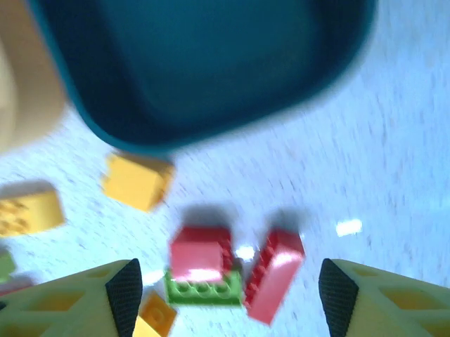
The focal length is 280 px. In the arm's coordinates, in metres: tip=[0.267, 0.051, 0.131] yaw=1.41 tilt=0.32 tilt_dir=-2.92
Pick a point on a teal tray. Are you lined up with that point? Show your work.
Teal tray: at (164, 75)
Going straight down, the gripper lands at: (248, 189)
Gap right in the image ≈ -0.062 m
Gap up in the image ≈ 0.087 m
Image right, in the arm's axes = (cos(yaw), sin(yaw)) = (cos(1.41), sin(1.41)) = (0.160, 0.987)
Image up, in the arm's axes = (-sin(yaw), cos(yaw)) = (-0.987, 0.160)
Move = gap right × image right + gap up × image up = -0.062 × (0.160, 0.987) + 0.087 × (-0.987, 0.160) = (-0.096, -0.047) m
Goal = tip + move = (0.267, 0.051) + (-0.096, -0.047) = (0.171, 0.004) m
Distance to move = √((-0.096)² + (-0.047)²) = 0.107 m
Lined up (within 0.02 m)? 0.107 ≥ 0.02, so no
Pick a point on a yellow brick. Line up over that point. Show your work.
Yellow brick: at (33, 213)
Going straight down, the gripper lands at: (248, 189)
Gap right in the image ≈ -0.175 m
Gap up in the image ≈ -0.019 m
Image right, in the arm's axes = (cos(yaw), sin(yaw)) = (cos(1.41), sin(1.41)) = (0.160, 0.987)
Image up, in the arm's axes = (-sin(yaw), cos(yaw)) = (-0.987, 0.160)
Move = gap right × image right + gap up × image up = -0.175 × (0.160, 0.987) + (-0.019) × (-0.987, 0.160) = (-0.009, -0.176) m
Goal = tip + move = (0.267, 0.051) + (-0.009, -0.176) = (0.258, -0.125) m
Distance to move = √((-0.009)² + (-0.176)²) = 0.176 m
Lined up already (within 0.02 m)? 0.176 ≥ 0.02, so no
